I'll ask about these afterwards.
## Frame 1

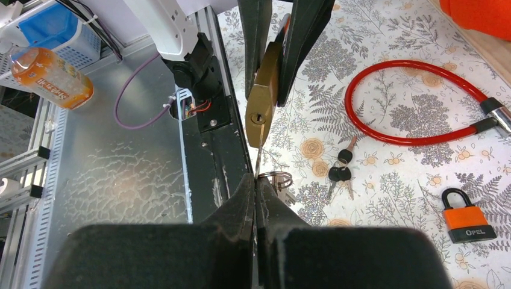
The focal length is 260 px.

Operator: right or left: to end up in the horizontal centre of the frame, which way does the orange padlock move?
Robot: left
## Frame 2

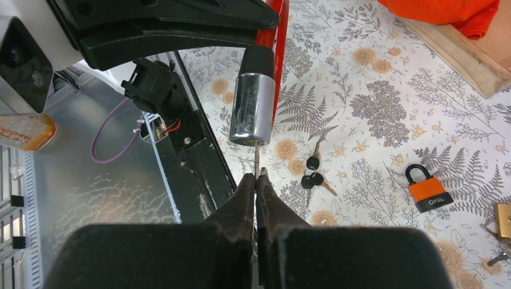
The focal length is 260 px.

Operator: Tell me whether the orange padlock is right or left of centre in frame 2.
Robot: right
